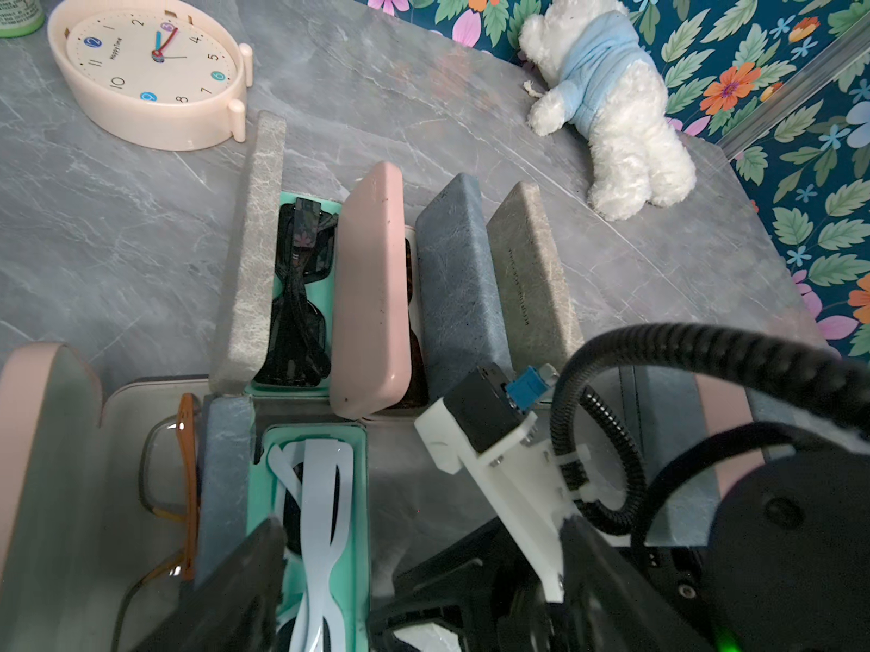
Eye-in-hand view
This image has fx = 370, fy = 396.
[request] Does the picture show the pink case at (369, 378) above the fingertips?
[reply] Yes.
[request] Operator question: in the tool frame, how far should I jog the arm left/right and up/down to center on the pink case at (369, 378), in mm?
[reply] 35 millimetres left; 29 millimetres down.
